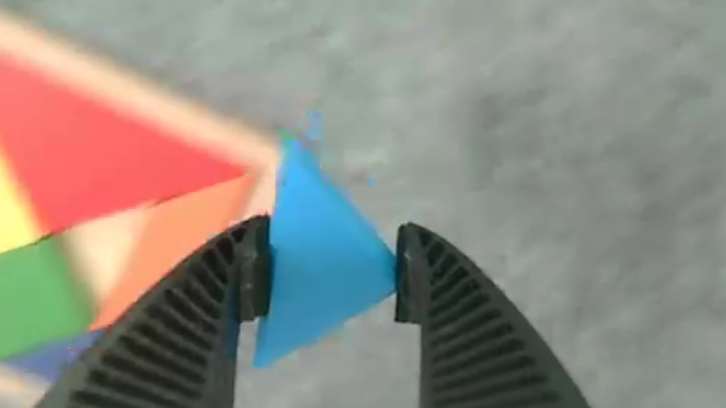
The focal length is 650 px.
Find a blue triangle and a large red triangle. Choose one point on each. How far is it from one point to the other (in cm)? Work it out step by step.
Blue triangle: at (333, 263), depth ≈ 12.9 cm
Large red triangle: at (87, 160), depth ≈ 21.5 cm
Gap across the image ≈ 8.3 cm
Depth gap = 21.5 − 12.9 = 8.6 cm
Total distance = √(gap across the image² + depth gap²) = √(8.3² + 8.6²) = 12.0 cm
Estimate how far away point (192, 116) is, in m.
0.214
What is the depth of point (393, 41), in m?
0.214
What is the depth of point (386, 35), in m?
0.213
